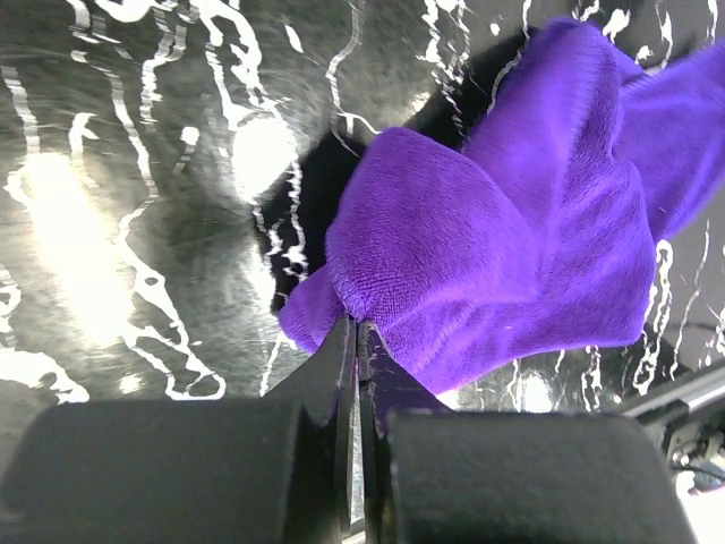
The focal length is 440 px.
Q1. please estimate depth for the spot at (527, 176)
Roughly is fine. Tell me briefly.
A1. 20cm or so.

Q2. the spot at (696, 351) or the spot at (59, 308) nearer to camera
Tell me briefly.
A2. The spot at (59, 308) is closest.

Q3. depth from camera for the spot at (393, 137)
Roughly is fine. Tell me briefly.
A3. It's roughly 18cm from the lens.

